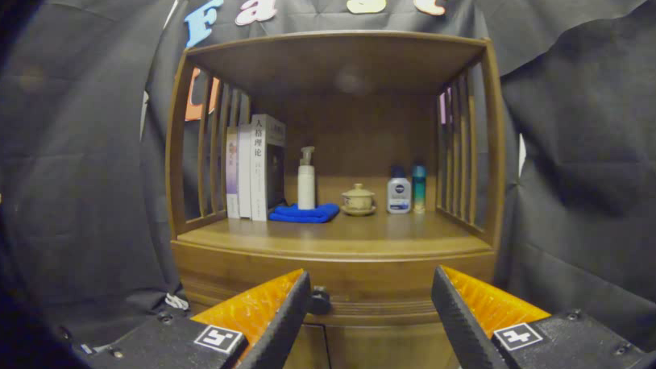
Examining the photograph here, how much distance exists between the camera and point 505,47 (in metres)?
0.737

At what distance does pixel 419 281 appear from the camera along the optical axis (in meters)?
0.344

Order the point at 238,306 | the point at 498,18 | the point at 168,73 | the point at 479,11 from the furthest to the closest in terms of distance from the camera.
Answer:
the point at 168,73, the point at 479,11, the point at 498,18, the point at 238,306

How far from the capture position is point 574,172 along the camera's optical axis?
496 mm

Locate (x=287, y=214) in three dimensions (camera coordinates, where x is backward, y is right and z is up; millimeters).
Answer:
(-580, -93, -78)

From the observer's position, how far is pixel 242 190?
1.919 feet

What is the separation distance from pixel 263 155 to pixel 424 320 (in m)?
0.492

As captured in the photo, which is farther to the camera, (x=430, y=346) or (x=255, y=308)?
(x=430, y=346)

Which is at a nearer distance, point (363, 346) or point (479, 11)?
point (363, 346)

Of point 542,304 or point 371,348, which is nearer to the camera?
point 371,348

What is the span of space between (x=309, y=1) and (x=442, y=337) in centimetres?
150.7

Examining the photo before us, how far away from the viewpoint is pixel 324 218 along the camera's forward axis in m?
0.567

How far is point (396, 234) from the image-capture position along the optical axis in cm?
45.8

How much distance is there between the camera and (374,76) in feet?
1.759

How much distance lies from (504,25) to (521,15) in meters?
0.143

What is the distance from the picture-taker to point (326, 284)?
36.4 cm

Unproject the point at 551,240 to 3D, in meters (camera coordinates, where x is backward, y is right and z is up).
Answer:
(-0.592, 0.714, -0.233)

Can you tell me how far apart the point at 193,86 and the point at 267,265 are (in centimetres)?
104.7

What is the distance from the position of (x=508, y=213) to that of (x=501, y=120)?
781 mm

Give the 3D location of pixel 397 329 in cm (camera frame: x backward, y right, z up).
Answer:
(-35.7, 10.2, -28.3)

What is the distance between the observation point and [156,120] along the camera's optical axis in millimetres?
1028

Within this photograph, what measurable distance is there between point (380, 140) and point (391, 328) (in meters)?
0.527

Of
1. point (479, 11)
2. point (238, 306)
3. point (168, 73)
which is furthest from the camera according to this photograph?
point (168, 73)
